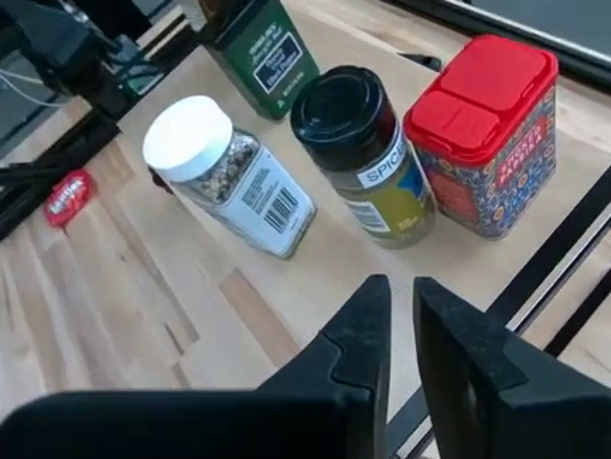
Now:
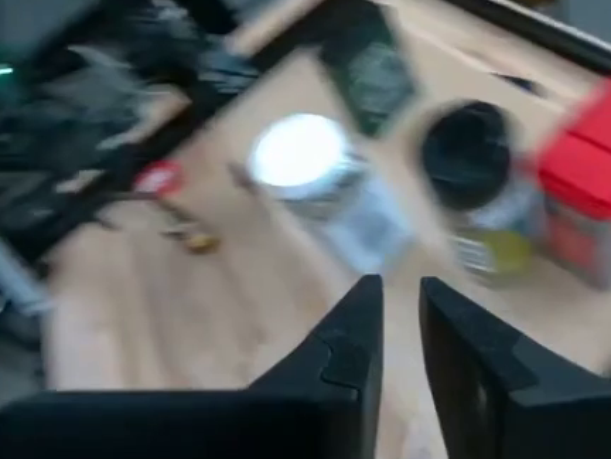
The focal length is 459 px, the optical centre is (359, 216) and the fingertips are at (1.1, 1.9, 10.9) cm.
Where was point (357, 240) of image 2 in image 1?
[256, 216]
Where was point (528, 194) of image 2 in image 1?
[406, 151]
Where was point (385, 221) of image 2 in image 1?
[281, 195]
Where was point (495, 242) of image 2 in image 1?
[386, 202]
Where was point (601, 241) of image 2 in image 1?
[479, 189]
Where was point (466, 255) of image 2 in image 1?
[364, 219]
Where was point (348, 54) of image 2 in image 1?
[248, 39]
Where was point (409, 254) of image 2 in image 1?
[317, 227]
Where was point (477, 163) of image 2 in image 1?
[352, 124]
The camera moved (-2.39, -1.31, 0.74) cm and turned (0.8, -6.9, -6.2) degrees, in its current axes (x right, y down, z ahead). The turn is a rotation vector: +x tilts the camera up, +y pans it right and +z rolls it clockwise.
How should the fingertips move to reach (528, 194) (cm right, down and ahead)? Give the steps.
Match in image 1: (406, 151)
Lens distortion: small
Without the rotation = (406, 151) rotated by (-0.8, 6.9, 6.2) degrees = (469, 165)
Parallax in x = 469 - 528 = -59 px
Pixels from centre = 469 - 359 = 110 px
Depth = (focal length * move right - pixels from centre * move ahead) / parallax = (459 * (-2.39) - 110 * 0.74) / (-59) = (-1097.01 - 81.4) / (-59) = -1178.41 / (-59) = 20.0 cm
Right of the camera = (x - centre x) * depth / focal length = (528 - 359) * 20.0 / 459 = 7.4 cm
Down from the camera = (y - centre y) * depth / focal length = (194 - 216) * 20.0 / 459 = -1.0 cm
Offset = (right, down, depth) - fingertips = (7.4, -1.0, 20.0) - (1.1, 1.9, 10.9) = (6.3, -2.9, 9.1) cm
Would the fingertips close on that exact spot? no
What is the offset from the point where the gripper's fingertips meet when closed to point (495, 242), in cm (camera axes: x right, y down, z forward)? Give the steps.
Match in image 1: (386, 202)
Lens distortion: small
Without the rotation = (386, 202) rotated by (-0.8, 6.9, 6.2) degrees = (443, 214)
Parallax in x = 443 - 495 = -52 px
Pixels from centre = 443 - 359 = 84 px
Depth = (focal length * move right - pixels from centre * move ahead) / parallax = (459 * (-2.39) - 84 * 0.74) / (-52) = (-1097.01 - 62.16) / (-52) = -1159.17 / (-52) = 22.3 cm
Right of the camera = (x - centre x) * depth / focal length = (495 - 359) * 22.3 / 459 = 6.6 cm
Down from the camera = (y - centre y) * depth / focal length = (242 - 216) * 22.3 / 459 = 1.3 cm
Offset = (right, down, depth) - fingertips = (6.6, 1.3, 22.3) - (1.1, 1.9, 10.9) = (5.5, -0.6, 11.4) cm
Would the fingertips close on that exact spot? no
